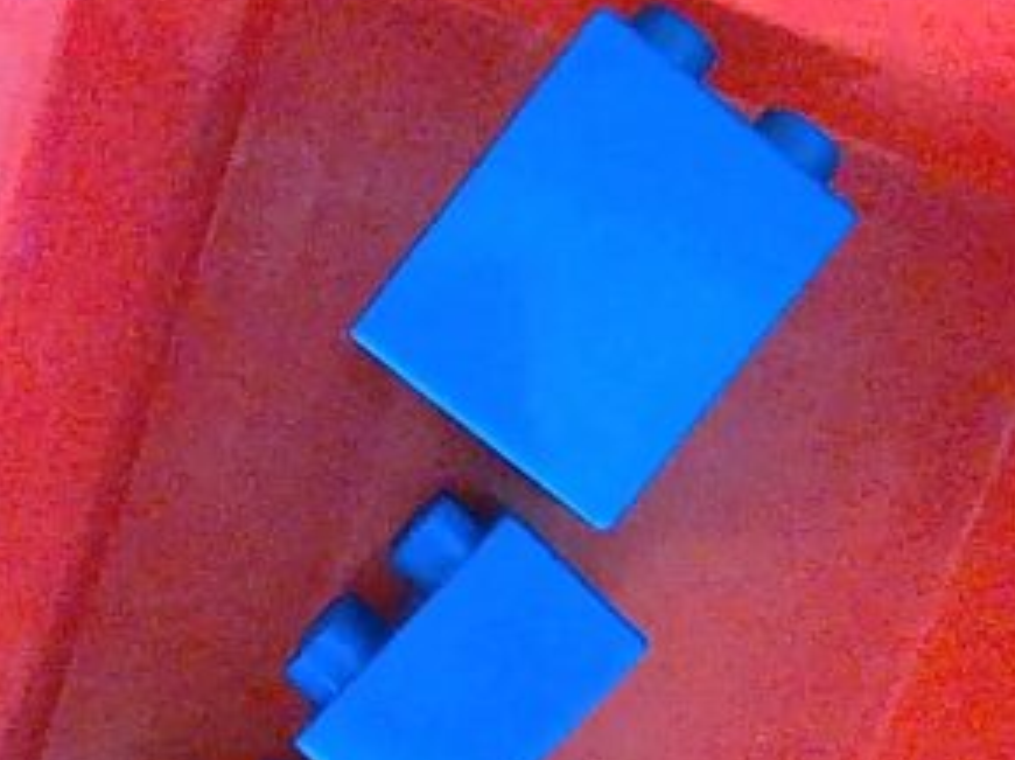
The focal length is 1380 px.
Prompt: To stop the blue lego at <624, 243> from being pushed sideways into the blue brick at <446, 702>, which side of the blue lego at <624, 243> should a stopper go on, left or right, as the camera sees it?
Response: left

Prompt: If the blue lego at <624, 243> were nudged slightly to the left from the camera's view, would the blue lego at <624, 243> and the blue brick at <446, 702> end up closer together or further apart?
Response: closer together

